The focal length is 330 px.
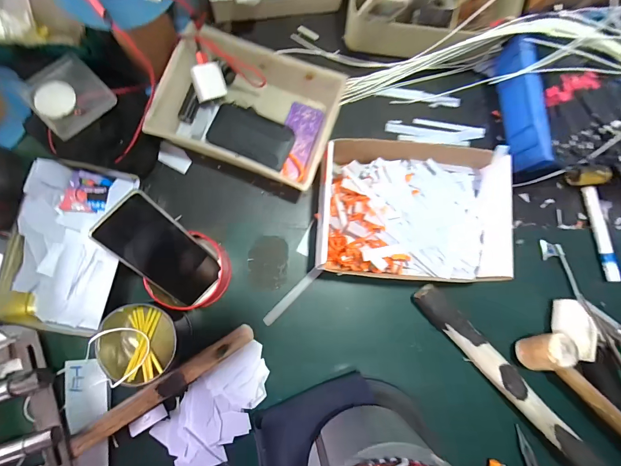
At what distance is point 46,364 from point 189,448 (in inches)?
8.78

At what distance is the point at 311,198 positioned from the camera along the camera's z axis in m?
0.504

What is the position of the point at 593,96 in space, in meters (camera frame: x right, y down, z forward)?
(0.352, -0.170, 0.449)

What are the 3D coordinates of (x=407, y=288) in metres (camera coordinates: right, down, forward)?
(0.137, 0.082, 0.490)

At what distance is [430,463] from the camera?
0.331m

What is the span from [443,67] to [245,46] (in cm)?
30.4

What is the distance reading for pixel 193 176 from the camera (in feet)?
1.659

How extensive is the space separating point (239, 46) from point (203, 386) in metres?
0.482

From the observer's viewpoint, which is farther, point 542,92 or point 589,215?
point 589,215

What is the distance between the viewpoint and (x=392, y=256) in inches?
18.15

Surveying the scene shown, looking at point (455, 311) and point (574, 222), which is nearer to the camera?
point (455, 311)

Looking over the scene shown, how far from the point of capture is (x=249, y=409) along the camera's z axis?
1.466 ft

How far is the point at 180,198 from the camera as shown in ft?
1.649

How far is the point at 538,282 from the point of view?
20.47 inches

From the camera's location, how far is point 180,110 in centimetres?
49.5

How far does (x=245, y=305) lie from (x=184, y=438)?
0.197m

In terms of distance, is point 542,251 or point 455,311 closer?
point 455,311

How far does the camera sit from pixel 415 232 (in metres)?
0.470

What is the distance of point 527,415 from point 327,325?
0.970 feet

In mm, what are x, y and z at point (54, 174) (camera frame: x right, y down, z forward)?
(-346, -78, 422)

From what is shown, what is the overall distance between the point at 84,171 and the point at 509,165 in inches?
22.63
